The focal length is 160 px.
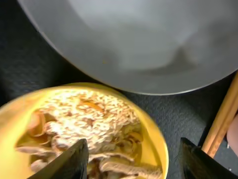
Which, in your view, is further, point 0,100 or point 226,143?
point 226,143

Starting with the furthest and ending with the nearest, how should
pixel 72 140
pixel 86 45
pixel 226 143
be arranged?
1. pixel 226 143
2. pixel 72 140
3. pixel 86 45

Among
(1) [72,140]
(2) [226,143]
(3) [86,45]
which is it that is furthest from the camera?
(2) [226,143]

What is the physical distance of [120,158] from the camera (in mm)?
127

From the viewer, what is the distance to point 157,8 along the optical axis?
0.12 metres

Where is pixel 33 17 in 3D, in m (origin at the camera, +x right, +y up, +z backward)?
(-0.053, 0.045, -0.105)

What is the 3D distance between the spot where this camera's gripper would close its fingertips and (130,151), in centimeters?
4.0

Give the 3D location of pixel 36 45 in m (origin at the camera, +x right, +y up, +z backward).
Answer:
(-0.062, 0.034, -0.128)

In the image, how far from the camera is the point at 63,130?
0.14 m

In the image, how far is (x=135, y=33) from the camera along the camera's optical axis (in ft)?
0.41

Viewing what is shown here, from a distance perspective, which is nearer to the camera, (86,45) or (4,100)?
(86,45)

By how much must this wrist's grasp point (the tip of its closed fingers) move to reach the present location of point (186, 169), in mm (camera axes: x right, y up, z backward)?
(26, -7, 15)

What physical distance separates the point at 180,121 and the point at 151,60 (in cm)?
6.8

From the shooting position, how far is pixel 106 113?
5.37 inches

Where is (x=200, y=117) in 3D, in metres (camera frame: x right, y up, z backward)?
(0.081, -0.027, -0.151)

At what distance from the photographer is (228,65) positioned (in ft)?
0.39

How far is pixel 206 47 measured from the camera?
127 millimetres

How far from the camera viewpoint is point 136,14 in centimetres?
11.9

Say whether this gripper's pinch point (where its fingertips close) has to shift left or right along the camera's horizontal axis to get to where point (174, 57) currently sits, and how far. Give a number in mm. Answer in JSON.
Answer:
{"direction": "right", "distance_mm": 38}

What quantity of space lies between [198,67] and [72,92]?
104 mm

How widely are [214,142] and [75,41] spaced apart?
0.528 feet

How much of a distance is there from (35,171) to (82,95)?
7.7 cm

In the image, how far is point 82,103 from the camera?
13.4 centimetres

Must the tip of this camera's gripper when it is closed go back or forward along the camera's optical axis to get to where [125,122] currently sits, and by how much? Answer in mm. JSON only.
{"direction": "forward", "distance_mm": 43}

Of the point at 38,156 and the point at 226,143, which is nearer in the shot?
the point at 38,156

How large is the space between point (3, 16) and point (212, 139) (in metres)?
0.21

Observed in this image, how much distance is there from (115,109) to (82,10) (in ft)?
0.26
